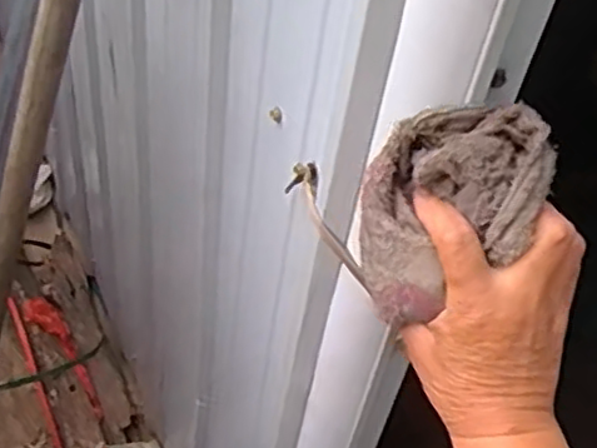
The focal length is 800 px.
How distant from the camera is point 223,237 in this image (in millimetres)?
840

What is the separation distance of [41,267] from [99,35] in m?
0.76

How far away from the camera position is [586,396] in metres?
1.51

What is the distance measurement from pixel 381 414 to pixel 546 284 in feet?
1.02

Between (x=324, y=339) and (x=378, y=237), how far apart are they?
0.20 metres

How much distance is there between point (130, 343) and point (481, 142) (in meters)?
1.23

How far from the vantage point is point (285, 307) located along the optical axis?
2.287 feet

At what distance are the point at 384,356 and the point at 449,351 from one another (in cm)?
17.9

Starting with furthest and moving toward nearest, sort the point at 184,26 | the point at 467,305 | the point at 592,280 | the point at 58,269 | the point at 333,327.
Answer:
the point at 58,269
the point at 592,280
the point at 184,26
the point at 333,327
the point at 467,305

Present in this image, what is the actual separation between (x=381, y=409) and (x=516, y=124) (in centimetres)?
34.6

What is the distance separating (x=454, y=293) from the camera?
432 mm

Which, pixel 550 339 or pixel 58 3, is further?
pixel 58 3

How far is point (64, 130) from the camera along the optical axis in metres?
1.58

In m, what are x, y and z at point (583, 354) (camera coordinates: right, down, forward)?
(0.542, 0.250, 1.549)

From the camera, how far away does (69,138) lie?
62.41 inches

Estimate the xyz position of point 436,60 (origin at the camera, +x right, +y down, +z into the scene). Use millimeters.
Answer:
(73, -87, 432)

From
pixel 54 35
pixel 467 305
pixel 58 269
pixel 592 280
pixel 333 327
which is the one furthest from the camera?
pixel 58 269

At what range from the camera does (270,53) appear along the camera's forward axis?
620 millimetres

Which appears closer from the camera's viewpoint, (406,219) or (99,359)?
(406,219)

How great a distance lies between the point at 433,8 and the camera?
0.42 m

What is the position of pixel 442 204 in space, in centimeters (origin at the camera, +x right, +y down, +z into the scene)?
(7.8, -1.0, 44.1)

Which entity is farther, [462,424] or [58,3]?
[58,3]

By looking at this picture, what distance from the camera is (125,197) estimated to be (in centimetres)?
137.0
